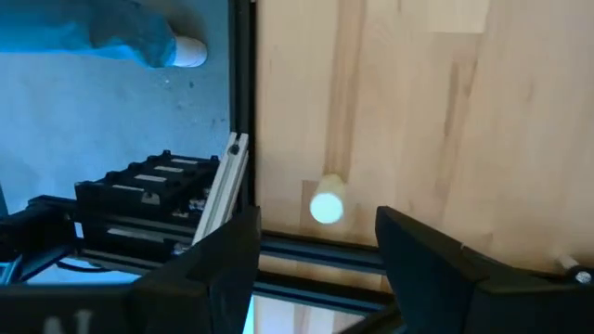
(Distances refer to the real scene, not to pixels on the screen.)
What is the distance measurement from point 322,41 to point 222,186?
0.160m

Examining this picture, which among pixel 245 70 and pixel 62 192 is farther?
pixel 62 192

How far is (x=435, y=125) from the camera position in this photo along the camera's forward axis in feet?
0.869

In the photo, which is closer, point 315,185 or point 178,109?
point 315,185

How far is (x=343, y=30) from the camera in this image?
0.259 metres

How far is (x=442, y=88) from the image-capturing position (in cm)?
25.5

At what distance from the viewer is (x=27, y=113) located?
4.710 feet

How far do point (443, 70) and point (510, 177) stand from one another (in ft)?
0.371

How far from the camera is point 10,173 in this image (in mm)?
1585

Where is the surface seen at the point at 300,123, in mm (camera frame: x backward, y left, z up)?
(-293, -4, 40)

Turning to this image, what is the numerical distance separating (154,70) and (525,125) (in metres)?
1.285

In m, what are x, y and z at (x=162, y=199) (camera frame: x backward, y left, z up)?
(-0.367, 0.163, -0.041)

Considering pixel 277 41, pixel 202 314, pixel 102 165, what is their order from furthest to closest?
pixel 102 165, pixel 277 41, pixel 202 314

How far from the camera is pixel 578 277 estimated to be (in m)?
0.257

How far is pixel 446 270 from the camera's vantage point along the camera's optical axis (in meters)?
0.069

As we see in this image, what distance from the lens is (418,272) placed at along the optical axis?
0.082 metres

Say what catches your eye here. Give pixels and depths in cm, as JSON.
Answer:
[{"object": "black frame rail", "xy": [243, 111], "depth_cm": 29.8}, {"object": "white-capped bottle", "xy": [325, 206], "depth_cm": 24.3}]

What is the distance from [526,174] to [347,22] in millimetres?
205
